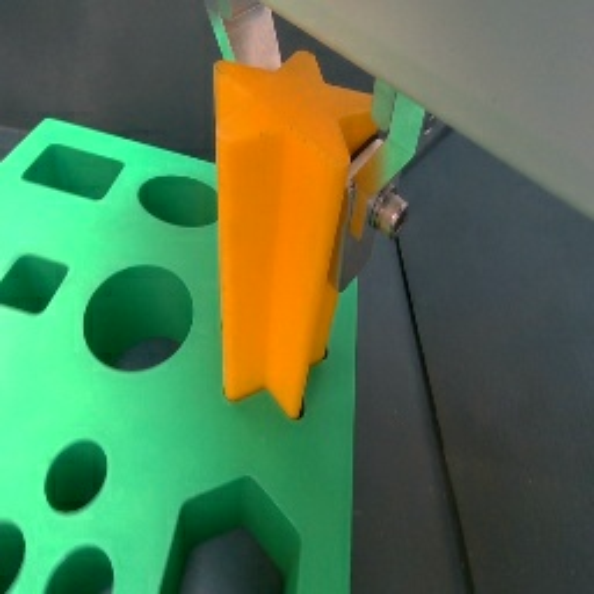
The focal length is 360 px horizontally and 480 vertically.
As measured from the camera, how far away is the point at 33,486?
0.134 metres

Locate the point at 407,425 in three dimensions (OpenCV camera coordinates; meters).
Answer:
(0.075, 0.062, 0.233)

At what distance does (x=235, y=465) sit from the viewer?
0.481ft

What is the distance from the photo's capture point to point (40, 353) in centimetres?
16.4

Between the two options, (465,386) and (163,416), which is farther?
(465,386)

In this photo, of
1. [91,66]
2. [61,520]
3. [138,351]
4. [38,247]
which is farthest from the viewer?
[91,66]

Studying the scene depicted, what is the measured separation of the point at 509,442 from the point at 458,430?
0.092 ft

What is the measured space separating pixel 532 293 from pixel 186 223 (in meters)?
0.236

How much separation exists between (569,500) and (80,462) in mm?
223

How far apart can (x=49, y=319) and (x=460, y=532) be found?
231 millimetres

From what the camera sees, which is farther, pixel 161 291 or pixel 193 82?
pixel 193 82

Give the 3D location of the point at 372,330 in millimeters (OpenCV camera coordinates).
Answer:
(61, 19, 270)

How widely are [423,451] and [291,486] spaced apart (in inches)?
4.59

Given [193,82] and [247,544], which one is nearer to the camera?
[247,544]

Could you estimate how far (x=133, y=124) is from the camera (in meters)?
0.324

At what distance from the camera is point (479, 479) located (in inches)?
7.90

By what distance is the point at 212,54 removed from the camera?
0.303m

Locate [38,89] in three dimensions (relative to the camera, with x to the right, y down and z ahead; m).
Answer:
(-0.216, -0.134, 0.308)

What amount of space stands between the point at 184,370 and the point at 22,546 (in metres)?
0.074

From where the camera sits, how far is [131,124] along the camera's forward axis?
1.063 feet

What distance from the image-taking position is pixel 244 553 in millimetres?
162

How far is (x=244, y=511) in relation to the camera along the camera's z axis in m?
0.154

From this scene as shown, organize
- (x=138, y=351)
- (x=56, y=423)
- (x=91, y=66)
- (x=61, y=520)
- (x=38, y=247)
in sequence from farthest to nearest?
(x=91, y=66) > (x=138, y=351) > (x=38, y=247) > (x=56, y=423) > (x=61, y=520)
